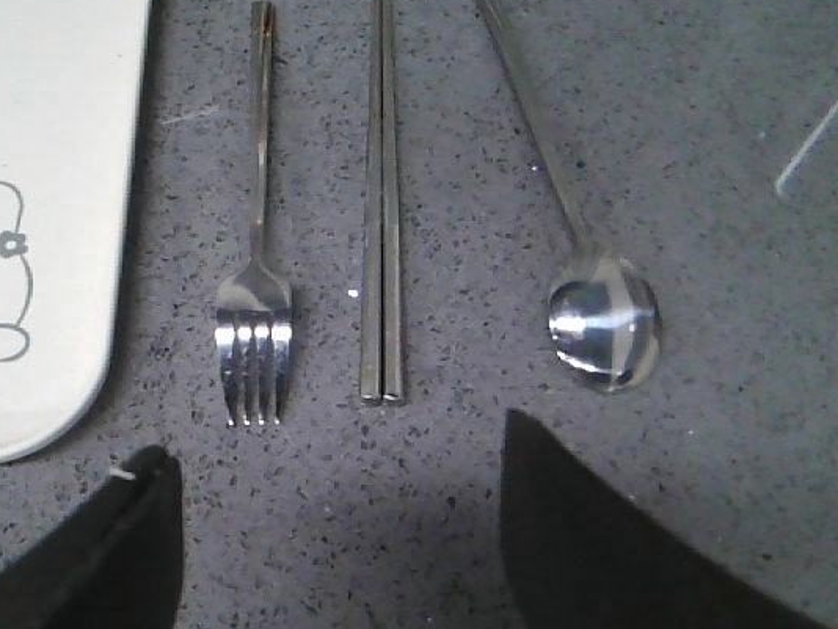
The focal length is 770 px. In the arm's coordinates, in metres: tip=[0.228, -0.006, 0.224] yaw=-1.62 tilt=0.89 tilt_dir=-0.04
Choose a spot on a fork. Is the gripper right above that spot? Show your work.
Fork: at (253, 297)
Spot straight below the gripper: (359, 611)
Gap right in the picture ≈ -0.032 m
Gap up in the picture ≈ 0.095 m
Picture right, in the arm's axes = (cos(yaw), sin(yaw)) = (cos(-1.62), sin(-1.62)) = (-0.049, -0.999)
Picture up, in the arm's axes = (-sin(yaw), cos(yaw)) = (0.999, -0.049)
Move = gap right * picture right + gap up * picture up = -0.032 * (-0.049, -0.999) + 0.095 * (0.999, -0.049) = (0.096, 0.027) m
Target = tip + move = (0.228, -0.006) + (0.096, 0.027) = (0.324, 0.021) m
Distance to move = sqrt(0.096^2 + 0.027^2) = 0.100 m
Lined up (within 0.02 m)? 0.100 >= 0.02, so no
